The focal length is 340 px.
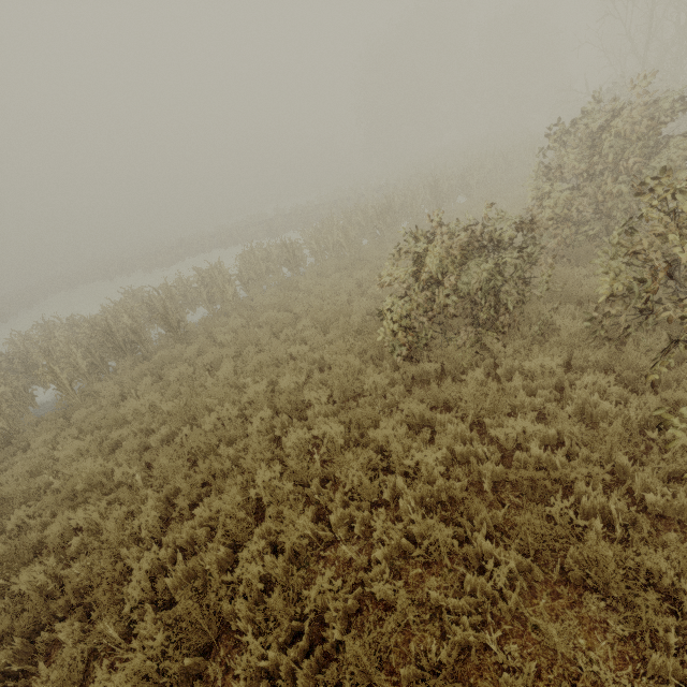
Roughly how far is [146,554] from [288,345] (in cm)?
547

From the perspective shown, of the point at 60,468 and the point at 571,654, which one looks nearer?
the point at 571,654

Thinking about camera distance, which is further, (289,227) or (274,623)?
(289,227)

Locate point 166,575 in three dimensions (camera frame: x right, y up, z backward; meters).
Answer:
(-2.44, -3.21, -4.75)

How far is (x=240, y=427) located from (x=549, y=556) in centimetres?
539

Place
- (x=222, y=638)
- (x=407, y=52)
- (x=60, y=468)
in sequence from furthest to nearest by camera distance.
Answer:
(x=407, y=52) → (x=60, y=468) → (x=222, y=638)

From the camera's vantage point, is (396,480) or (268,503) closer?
(396,480)

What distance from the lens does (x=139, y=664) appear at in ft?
10.9

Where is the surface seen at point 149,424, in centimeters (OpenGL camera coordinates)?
(-451, -189, -800)

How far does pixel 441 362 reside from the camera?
671 cm

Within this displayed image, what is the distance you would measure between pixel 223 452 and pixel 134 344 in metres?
9.10

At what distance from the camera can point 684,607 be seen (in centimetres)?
281

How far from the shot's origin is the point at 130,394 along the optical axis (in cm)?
934

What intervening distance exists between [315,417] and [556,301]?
538cm

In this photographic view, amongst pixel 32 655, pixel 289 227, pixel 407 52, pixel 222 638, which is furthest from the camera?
pixel 407 52

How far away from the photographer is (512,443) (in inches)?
189

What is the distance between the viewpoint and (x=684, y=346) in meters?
3.85

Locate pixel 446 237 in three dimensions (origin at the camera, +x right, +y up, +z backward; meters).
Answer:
(1.80, 1.85, -6.02)

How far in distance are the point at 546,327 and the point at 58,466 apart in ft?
34.4

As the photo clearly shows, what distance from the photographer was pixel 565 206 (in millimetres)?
8172
